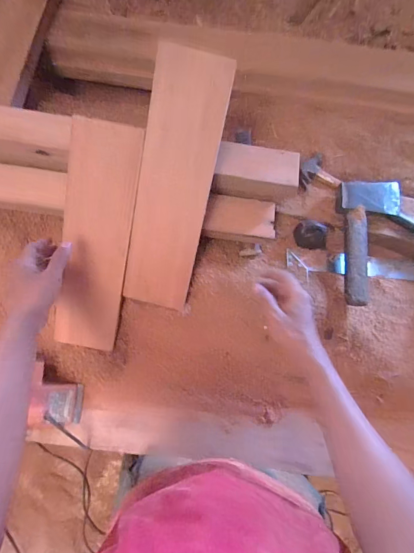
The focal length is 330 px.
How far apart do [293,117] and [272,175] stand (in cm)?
28.8

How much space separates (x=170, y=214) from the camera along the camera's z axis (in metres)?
0.54

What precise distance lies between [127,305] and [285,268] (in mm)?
304

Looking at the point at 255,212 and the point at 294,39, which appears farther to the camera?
the point at 294,39

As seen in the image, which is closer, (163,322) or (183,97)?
(183,97)

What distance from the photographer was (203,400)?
2.194ft

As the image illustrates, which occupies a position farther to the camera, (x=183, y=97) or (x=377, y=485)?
(x=183, y=97)

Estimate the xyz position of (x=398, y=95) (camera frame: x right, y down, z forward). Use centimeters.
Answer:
(41.8, -39.4, 72.2)

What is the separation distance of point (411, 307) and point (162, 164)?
55.8 cm

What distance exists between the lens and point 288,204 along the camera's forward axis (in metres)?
0.66

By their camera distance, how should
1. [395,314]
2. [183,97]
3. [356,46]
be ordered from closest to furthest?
1. [183,97]
2. [395,314]
3. [356,46]

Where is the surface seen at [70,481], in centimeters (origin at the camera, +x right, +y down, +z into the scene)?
(-57.3, 85.7, 138.5)

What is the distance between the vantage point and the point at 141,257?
566 millimetres

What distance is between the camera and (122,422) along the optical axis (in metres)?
0.67

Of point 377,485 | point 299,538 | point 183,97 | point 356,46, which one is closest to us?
point 299,538

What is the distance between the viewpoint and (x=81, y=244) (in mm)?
562

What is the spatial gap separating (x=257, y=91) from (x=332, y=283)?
46.6cm

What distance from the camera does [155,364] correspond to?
0.67 metres

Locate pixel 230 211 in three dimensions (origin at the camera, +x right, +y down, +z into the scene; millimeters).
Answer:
(43, -116, 591)

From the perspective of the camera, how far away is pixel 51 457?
54.82 inches

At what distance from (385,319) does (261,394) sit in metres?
0.28

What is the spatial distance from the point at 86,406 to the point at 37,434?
99 mm

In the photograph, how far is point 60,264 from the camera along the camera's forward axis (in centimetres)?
49.5
